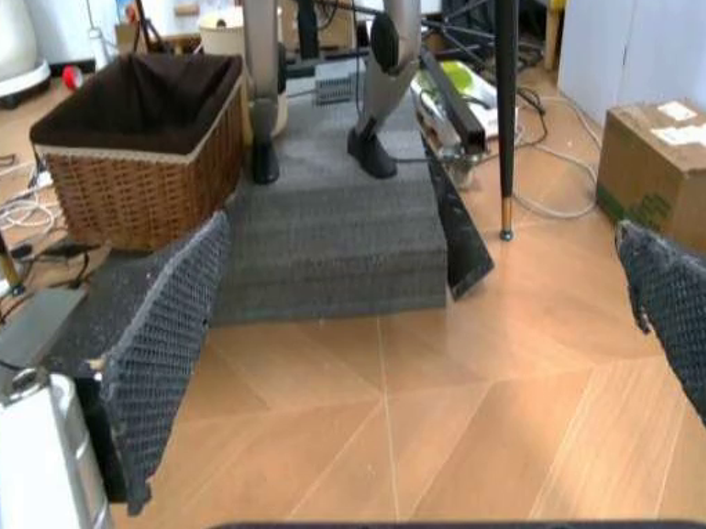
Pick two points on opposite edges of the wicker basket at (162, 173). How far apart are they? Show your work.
Actual size ≈ 43.6 cm
Edge pixels: (63, 207), (243, 147)
Apparent size = √((243 - 63)² + (207 - 147)²) = 190 px
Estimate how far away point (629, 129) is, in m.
1.081
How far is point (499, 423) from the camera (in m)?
0.773
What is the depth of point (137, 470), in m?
0.077
